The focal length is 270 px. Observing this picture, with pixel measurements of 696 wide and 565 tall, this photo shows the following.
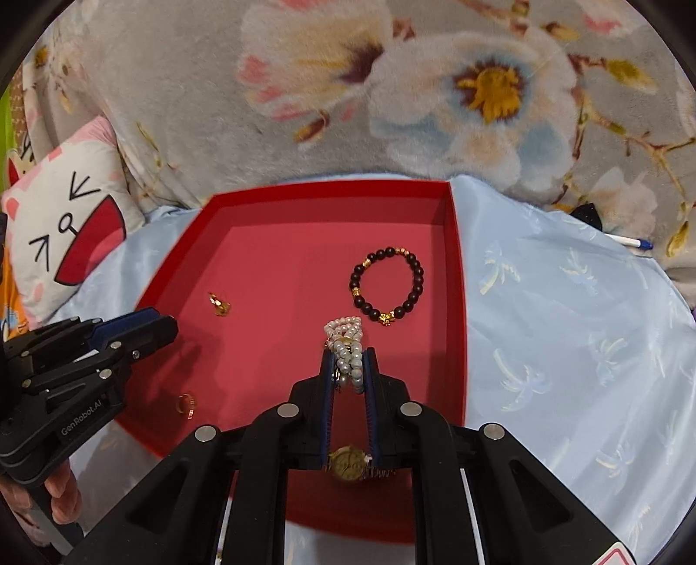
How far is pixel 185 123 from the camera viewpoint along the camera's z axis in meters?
0.268

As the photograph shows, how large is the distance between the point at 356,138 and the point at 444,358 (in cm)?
24.1

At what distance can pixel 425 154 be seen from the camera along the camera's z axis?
25.5cm

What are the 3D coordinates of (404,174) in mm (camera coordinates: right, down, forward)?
(63, -137, 287)

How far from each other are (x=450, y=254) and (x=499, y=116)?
0.156 metres

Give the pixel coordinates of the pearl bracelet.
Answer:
(346, 348)

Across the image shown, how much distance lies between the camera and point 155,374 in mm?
185

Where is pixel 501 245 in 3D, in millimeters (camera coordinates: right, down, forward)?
(133, -41, 207)

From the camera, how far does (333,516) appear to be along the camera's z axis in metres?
0.113

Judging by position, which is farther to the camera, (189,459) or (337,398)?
(337,398)

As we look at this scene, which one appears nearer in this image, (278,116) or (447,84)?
(447,84)

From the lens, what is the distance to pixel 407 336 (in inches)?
6.99

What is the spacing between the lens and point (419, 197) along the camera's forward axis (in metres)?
0.216

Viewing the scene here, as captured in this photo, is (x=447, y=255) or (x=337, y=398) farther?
(x=447, y=255)

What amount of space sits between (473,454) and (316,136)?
316 mm

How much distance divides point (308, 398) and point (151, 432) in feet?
0.567

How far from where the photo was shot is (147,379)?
0.180 meters

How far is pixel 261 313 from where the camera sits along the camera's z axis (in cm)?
20.9

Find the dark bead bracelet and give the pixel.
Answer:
(387, 285)
